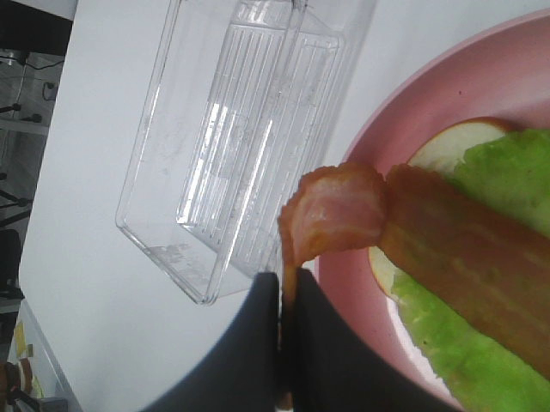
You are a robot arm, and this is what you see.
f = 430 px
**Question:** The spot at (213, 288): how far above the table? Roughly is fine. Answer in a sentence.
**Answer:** It's 5 centimeters up.

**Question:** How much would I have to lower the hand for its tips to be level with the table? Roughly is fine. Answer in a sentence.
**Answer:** The tips are 12 centimeters up.

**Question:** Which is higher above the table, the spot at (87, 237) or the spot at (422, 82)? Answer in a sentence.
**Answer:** It's the spot at (422, 82).

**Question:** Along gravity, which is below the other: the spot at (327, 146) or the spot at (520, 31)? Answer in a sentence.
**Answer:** The spot at (327, 146) is lower.

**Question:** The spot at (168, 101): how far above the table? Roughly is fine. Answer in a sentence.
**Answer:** Its height is 3 centimeters.

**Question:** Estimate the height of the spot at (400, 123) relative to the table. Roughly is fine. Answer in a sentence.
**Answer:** Its height is 2 centimeters.

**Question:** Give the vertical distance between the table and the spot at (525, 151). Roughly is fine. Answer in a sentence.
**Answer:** It's 3 centimeters up.

